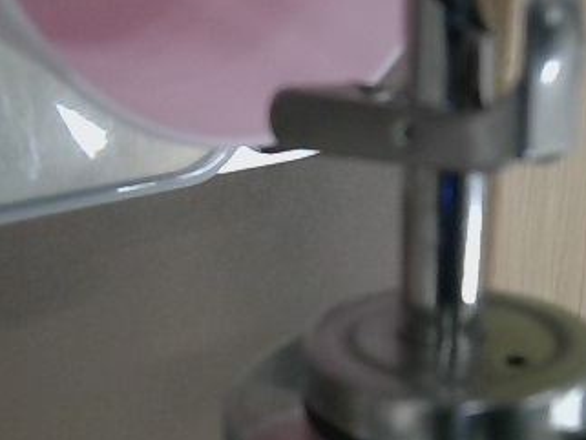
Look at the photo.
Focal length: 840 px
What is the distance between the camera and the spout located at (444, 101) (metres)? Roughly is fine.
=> 0.11 m
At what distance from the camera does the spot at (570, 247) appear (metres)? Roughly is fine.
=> 0.37 m
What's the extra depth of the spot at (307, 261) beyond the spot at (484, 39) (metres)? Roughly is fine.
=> 0.19 m
